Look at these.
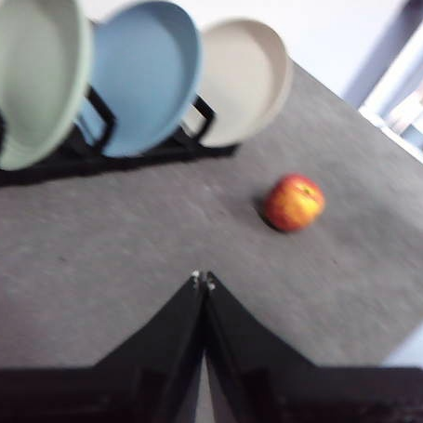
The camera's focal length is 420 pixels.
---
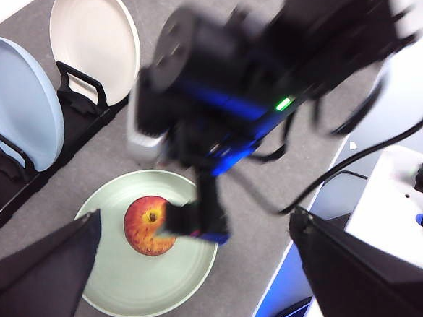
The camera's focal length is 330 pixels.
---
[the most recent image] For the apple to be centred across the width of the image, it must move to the right.
